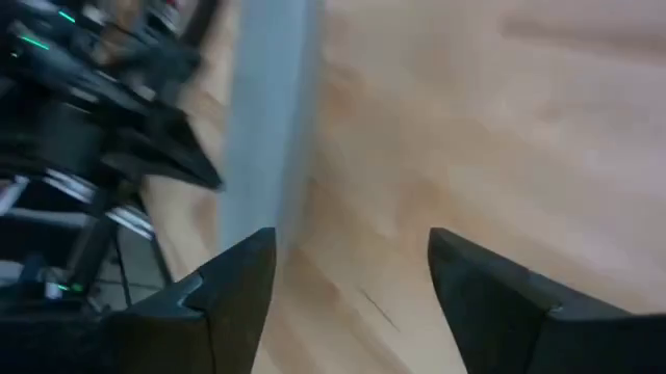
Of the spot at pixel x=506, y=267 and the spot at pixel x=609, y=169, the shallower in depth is the spot at pixel x=506, y=267.
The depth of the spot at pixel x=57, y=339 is 3.6 cm.
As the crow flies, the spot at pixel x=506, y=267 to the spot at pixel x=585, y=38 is 15.8 cm.
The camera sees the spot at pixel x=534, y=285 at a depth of 6.9 cm.
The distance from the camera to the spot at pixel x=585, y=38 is 17.0 cm.
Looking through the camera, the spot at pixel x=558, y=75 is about 17.4 cm away.
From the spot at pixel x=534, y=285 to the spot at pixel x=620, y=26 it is 16.5 cm.
